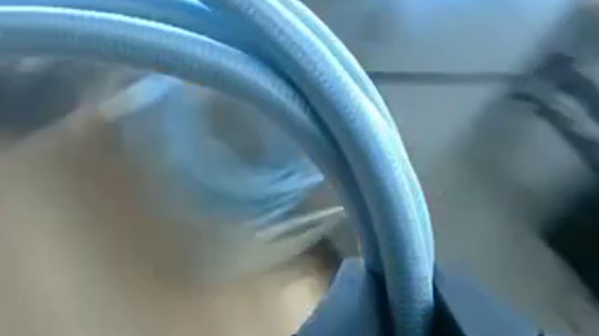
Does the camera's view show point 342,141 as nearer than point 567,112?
Yes

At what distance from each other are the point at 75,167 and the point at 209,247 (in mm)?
123

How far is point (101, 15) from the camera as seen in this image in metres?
0.091

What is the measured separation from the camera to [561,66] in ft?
9.204

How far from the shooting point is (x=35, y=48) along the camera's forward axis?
0.091m

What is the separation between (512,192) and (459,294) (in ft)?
9.228

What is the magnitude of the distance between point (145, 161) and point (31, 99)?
3.97 inches

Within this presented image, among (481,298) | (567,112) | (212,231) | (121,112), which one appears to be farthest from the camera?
(567,112)

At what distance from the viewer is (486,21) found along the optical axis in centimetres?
409.0

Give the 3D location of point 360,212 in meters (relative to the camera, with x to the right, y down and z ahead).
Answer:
(0.010, 0.007, 0.097)

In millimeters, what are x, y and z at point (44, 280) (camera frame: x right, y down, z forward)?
(-158, 71, 383)

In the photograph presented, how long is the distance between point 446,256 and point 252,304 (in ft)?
5.887

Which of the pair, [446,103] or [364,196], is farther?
[446,103]

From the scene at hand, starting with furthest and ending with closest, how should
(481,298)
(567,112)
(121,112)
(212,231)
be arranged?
(567,112)
(121,112)
(212,231)
(481,298)

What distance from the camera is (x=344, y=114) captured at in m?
0.094

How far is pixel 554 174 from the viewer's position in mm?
2989

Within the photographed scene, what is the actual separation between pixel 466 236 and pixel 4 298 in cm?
211.6

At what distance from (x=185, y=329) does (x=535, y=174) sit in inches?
113.97

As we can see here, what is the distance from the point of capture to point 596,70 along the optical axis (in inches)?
109.43

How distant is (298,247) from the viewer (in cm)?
47.6

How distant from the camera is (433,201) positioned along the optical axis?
2.347m

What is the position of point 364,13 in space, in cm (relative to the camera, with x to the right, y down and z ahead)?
(36.7, -85.0, 329.9)

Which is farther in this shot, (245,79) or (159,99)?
(159,99)
